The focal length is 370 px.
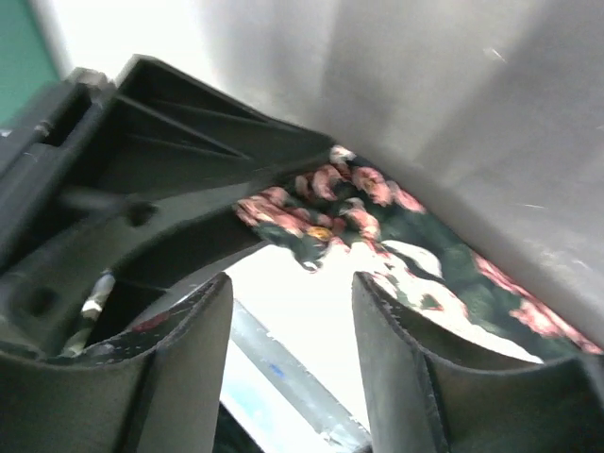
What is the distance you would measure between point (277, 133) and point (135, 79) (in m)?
0.053

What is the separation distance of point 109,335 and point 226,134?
0.084 meters

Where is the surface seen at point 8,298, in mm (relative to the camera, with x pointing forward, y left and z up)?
(80, 64, -15)

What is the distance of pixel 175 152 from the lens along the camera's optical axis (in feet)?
0.423

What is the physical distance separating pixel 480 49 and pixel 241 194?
85 mm

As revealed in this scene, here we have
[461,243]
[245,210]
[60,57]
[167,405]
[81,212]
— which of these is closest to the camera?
[167,405]

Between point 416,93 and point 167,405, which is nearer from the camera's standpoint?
point 167,405

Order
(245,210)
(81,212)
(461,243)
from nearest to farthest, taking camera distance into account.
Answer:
1. (81,212)
2. (461,243)
3. (245,210)

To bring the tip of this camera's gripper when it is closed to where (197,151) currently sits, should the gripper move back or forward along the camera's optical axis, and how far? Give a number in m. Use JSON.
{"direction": "back", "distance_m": 0.018}

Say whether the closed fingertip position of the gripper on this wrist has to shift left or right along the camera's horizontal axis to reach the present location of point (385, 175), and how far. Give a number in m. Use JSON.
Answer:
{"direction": "right", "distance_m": 0.036}

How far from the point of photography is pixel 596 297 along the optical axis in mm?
111

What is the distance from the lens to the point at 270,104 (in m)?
0.170

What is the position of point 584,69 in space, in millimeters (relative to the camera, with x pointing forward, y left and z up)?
(85, -65, 37)

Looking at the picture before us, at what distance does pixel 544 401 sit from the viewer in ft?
0.129

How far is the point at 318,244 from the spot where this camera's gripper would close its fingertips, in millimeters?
18

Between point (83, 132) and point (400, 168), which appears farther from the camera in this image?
point (400, 168)

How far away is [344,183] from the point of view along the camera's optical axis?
15.4 cm

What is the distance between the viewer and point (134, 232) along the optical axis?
10.9 cm

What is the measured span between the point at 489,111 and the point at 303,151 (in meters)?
0.065

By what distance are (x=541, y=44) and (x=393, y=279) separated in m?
0.104

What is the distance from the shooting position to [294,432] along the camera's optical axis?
47.6cm

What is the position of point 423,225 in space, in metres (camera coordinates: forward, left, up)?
(0.143, -0.047, 0.002)

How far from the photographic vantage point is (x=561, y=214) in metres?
0.105

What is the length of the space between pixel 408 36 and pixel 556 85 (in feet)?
0.140

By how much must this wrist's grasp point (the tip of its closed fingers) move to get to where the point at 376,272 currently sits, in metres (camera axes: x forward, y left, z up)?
(0.023, -0.038, 0.000)

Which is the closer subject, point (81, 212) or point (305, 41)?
point (81, 212)

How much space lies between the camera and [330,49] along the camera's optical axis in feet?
0.430
